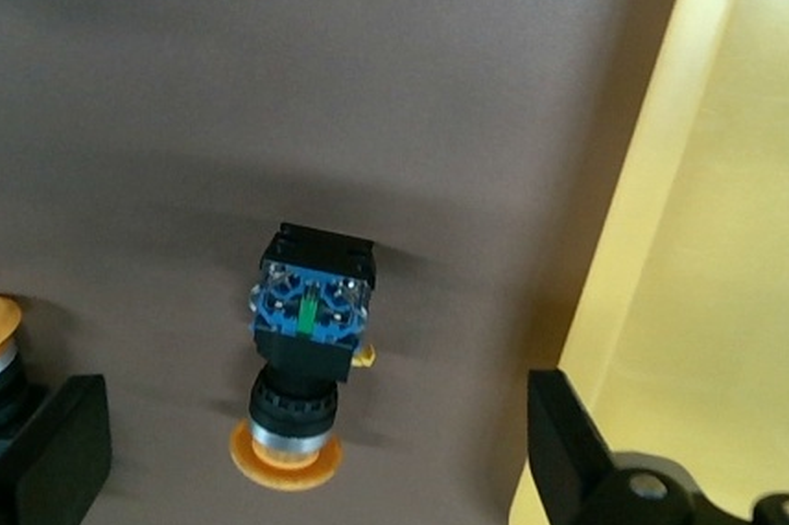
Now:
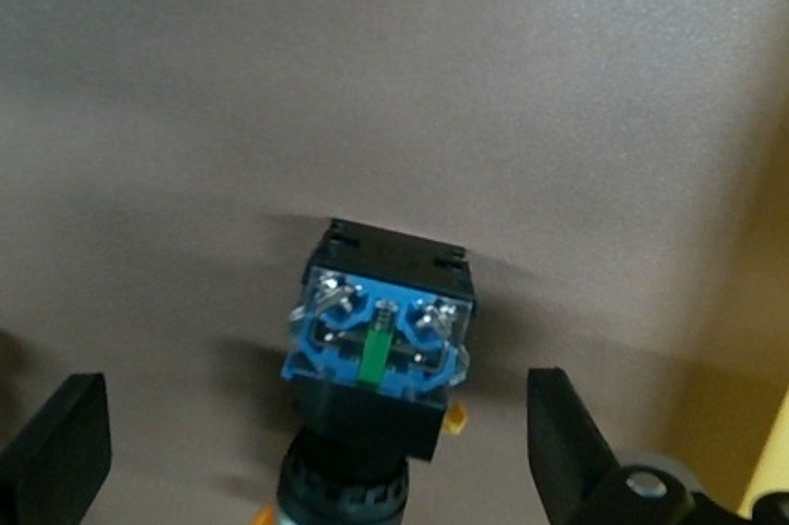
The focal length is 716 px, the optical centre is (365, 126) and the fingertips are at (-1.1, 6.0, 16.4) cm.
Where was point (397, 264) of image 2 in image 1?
[321, 255]
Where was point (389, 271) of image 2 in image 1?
[315, 261]
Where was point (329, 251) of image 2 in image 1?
[276, 248]
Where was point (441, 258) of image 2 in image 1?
[352, 249]
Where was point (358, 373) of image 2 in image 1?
[297, 327]
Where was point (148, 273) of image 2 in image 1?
[157, 263]
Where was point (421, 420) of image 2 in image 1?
[338, 357]
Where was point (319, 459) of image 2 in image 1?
[275, 383]
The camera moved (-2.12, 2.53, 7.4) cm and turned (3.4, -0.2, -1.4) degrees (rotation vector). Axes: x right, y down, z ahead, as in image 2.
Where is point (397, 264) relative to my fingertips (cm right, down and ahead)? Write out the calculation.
In image 1: (321, 255)
Lens distortion: small
Without the rotation = (321, 255) rotated by (-3.4, 0.2, 1.4) degrees = (319, 298)
Parallax in x = 319 − 397 = -78 px
Pixels from centre = 319 − 365 = -46 px
Depth = (focal length × move right − pixels from centre × move ahead) ÷ parallax = (716 × (-2.12) − (-46) × 7.4) ÷ (-78) = (-1517.92 − (-340.4)) ÷ (-78) = -1177.52 ÷ (-78) = 15.1 cm
Right of the camera = (x − centre x) × depth ÷ focal length = (397 − 365) × 15.1 ÷ 716 = 0.7 cm
Down from the camera = (y − centre y) × depth ÷ focal length = (264 − 126) × 15.1 ÷ 716 = 2.9 cm
Offset = (right, down, depth) − fingertips = (0.7, 2.9, 15.1) − (-1.1, 6.0, 16.4) = (1.8, -3.1, -1.3) cm
If I closed now, would that point be between the fingertips? no
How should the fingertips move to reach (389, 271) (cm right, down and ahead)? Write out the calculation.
In image 1: (315, 261)
Lens distortion: small
Without the rotation = (315, 261) rotated by (-3.4, 0.2, 1.4) degrees = (313, 304)
Parallax in x = 313 − 389 = -76 px
Pixels from centre = 313 − 365 = -52 px
Depth = (focal length × move right − pixels from centre × move ahead) ÷ parallax = (716 × (-2.12) − (-52) × 7.4) ÷ (-76) = (-1517.92 − (-384.8)) ÷ (-76) = -1133.12 ÷ (-76) = 14.9 cm
Right of the camera = (x − centre x) × depth ÷ focal length = (389 − 365) × 14.9 ÷ 716 = 0.5 cm
Down from the camera = (y − centre y) × depth ÷ focal length = (271 − 126) × 14.9 ÷ 716 = 3.0 cm
Offset = (right, down, depth) − fingertips = (0.5, 3.0, 14.9) − (-1.1, 6.0, 16.4) = (1.6, -3.0, -1.5) cm
If I closed now, would that point be between the fingertips? no
